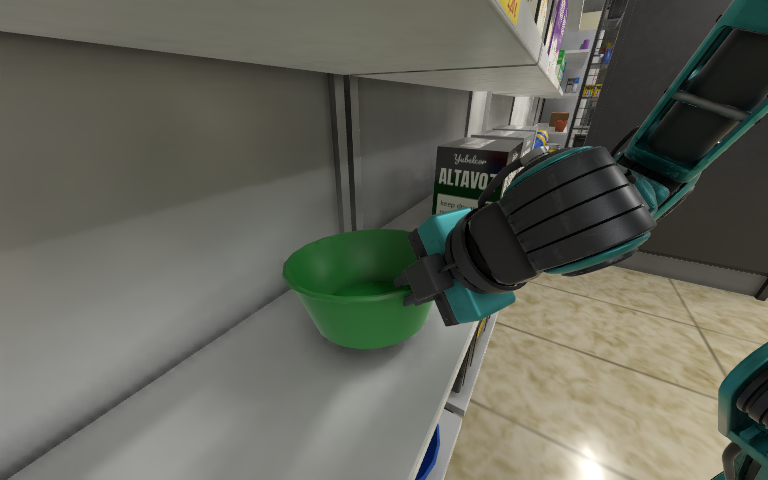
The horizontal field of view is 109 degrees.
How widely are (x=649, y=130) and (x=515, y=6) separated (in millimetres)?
234

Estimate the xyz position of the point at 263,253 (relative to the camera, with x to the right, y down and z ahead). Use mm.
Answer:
(-221, 25, 507)

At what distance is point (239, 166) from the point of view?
0.430m

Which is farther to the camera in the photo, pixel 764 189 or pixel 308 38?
pixel 764 189

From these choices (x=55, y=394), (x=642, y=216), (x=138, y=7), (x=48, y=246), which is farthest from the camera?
(x=55, y=394)

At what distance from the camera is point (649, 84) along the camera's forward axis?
1.380 metres

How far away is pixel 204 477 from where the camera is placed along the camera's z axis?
280mm

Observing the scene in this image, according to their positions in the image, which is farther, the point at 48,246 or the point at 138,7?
the point at 48,246

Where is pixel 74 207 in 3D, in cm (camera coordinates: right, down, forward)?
(-32.2, -3.4, 28.7)

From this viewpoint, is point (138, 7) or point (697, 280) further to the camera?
point (697, 280)

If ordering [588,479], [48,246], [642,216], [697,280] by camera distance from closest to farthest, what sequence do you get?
[642,216], [48,246], [588,479], [697,280]

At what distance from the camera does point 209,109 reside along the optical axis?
375 millimetres

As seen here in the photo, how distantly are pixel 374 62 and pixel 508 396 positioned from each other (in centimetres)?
110.7

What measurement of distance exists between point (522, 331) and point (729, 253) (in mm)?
1258

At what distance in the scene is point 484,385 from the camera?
3.370 ft

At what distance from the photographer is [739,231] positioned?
141.4 cm

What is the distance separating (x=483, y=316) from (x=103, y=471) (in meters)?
0.413

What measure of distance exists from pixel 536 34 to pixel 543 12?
233mm

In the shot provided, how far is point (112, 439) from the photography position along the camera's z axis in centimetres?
31.1

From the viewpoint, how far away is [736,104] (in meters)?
0.238

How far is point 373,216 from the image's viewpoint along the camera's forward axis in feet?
2.678

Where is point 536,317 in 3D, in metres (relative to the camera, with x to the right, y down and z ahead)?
(0.746, 0.379, 1.353)

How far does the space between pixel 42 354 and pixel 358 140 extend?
0.584 metres
